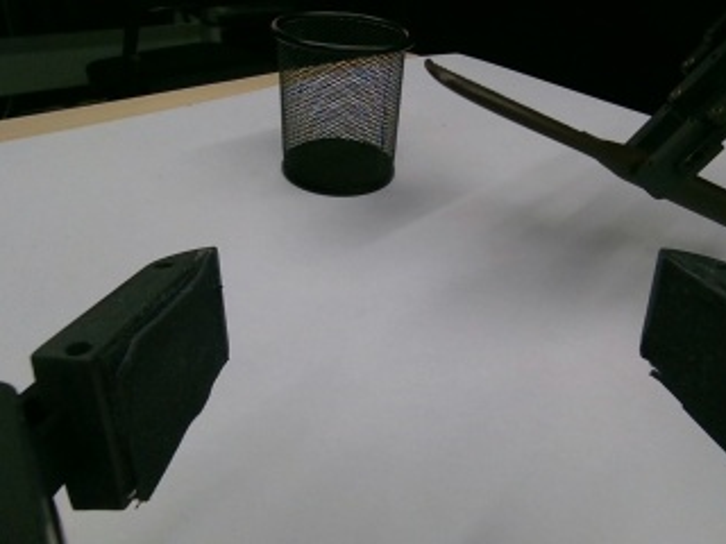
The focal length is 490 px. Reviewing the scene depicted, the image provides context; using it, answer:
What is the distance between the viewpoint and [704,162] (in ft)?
0.767

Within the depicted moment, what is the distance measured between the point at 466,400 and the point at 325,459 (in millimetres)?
65

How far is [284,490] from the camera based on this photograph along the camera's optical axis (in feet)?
0.583

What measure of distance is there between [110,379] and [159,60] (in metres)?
1.380

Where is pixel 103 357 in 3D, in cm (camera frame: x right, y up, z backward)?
(-3.2, -1.1, -6.4)

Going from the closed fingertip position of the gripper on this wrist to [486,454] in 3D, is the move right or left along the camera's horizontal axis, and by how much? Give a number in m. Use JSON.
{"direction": "right", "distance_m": 0.030}

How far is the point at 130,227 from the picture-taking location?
30.1cm

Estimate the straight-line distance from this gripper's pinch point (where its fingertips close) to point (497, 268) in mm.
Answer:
189

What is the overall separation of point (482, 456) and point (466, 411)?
0.022 meters

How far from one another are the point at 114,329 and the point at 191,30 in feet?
5.107

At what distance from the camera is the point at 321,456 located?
0.188 meters

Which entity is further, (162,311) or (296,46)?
(296,46)

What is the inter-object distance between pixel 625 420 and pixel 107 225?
29.5 centimetres

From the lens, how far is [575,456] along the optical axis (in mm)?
191

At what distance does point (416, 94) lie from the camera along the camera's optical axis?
0.525 m

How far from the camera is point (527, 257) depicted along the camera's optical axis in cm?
29.9

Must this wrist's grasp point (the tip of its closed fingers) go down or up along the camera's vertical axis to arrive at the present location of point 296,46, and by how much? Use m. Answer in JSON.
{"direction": "up", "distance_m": 0.132}

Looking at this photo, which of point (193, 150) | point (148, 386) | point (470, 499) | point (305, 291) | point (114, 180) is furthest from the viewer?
point (193, 150)

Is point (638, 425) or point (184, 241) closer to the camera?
point (638, 425)

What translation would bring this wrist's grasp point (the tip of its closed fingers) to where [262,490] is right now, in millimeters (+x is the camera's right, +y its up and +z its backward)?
(-55, -76, -67)

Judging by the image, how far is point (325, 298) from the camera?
26.0cm

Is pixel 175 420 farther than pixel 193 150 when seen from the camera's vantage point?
No

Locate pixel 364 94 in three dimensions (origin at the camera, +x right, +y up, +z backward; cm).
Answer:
(0.1, 10.9, -30.3)

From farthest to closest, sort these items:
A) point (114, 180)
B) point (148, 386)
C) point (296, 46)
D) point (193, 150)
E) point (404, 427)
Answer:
1. point (193, 150)
2. point (114, 180)
3. point (296, 46)
4. point (404, 427)
5. point (148, 386)

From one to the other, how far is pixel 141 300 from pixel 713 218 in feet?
0.982

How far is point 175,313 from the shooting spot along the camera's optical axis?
0.079 meters

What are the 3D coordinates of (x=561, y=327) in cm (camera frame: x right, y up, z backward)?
(10.5, -2.9, -25.1)
